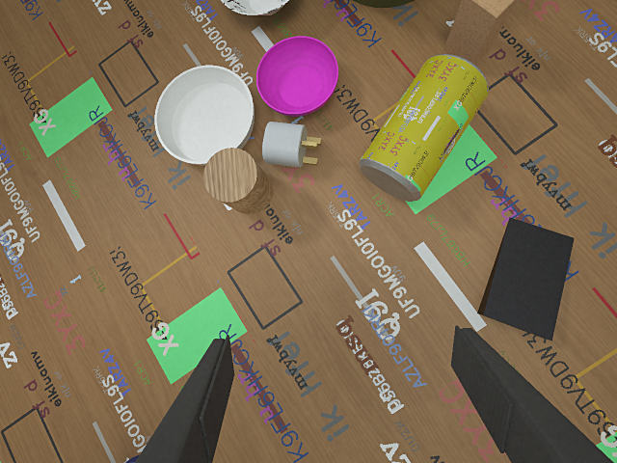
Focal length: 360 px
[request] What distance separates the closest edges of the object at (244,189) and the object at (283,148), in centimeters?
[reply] 0.8
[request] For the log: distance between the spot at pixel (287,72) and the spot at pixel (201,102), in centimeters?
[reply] 10.5
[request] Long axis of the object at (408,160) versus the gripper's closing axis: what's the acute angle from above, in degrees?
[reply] 54
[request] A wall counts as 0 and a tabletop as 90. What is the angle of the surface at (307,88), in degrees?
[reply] 90
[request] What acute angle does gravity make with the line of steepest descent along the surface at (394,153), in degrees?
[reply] 80
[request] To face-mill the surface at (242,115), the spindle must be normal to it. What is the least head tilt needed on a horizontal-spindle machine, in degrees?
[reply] 90
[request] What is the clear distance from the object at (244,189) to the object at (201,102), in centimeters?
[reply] 1.3
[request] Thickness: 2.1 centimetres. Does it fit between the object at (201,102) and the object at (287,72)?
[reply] No.
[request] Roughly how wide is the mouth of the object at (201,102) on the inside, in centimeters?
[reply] 10.6
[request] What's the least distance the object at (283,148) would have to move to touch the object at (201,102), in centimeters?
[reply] 2.0
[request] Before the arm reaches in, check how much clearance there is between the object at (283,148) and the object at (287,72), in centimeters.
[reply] 0.9
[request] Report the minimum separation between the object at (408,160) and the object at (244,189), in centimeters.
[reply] 9.2
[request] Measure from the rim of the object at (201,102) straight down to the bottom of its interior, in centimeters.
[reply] 2.1
